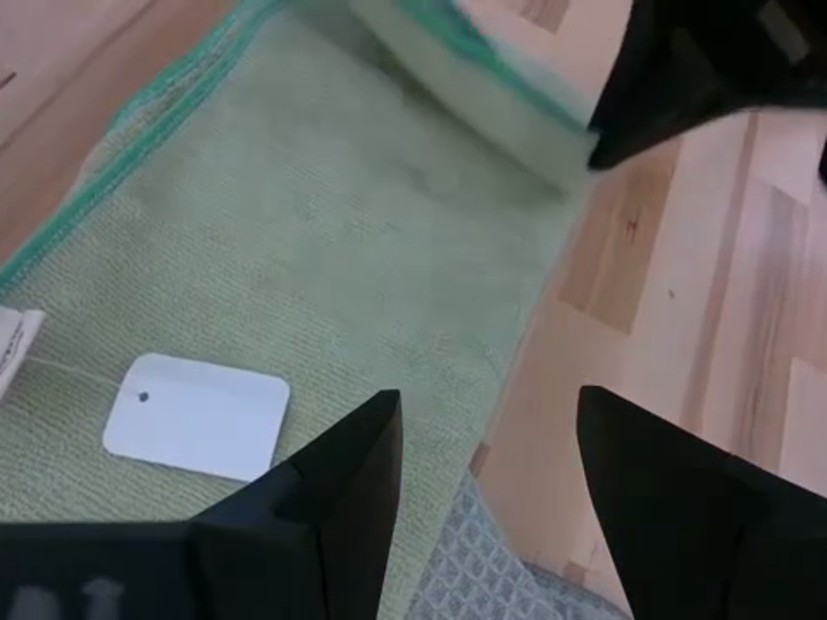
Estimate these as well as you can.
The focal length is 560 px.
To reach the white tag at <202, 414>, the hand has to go left.
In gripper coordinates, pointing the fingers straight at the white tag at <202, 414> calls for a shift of 88 mm to the left and 39 mm down.
